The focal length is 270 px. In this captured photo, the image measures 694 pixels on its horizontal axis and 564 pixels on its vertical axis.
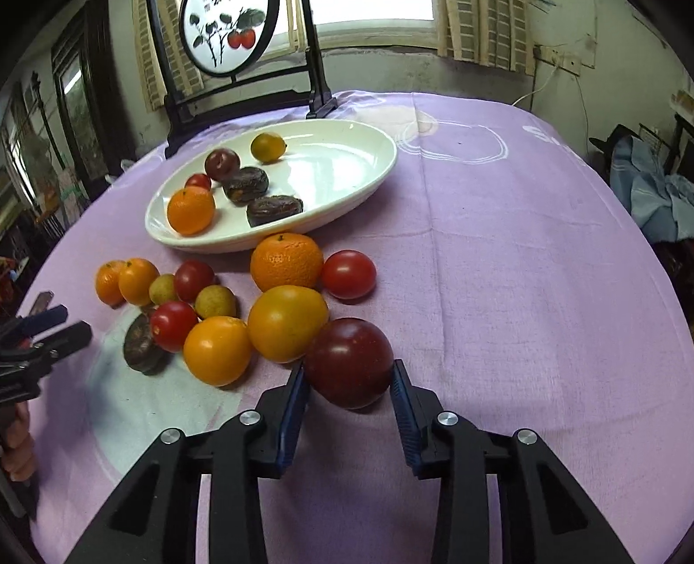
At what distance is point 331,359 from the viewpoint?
102 millimetres

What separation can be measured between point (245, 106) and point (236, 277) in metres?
0.46

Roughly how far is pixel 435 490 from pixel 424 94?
615mm

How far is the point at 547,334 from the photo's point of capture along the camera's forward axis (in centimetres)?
12.5

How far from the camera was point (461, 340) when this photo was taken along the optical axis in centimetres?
13.2

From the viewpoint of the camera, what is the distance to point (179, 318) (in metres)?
0.13

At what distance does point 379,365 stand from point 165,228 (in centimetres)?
22.3

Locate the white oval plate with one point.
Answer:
[348,191]

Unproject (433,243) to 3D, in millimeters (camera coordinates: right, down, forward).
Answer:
(60, -27, 183)

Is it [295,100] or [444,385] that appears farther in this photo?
[295,100]

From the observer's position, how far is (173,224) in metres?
0.20

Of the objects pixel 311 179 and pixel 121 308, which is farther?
pixel 311 179

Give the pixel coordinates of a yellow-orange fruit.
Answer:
(287, 322)

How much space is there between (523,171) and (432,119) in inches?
7.00

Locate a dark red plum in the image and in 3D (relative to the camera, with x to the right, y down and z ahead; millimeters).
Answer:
(348,362), at (1, 30, 100)

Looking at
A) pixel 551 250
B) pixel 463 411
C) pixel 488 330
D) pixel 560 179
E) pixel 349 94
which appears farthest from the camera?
pixel 349 94

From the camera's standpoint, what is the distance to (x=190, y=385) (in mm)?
132

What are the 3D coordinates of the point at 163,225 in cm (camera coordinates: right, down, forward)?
(-17.2, -5.6, 21.1)

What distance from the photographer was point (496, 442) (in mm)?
65

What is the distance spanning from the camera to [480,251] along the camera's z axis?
0.17 metres
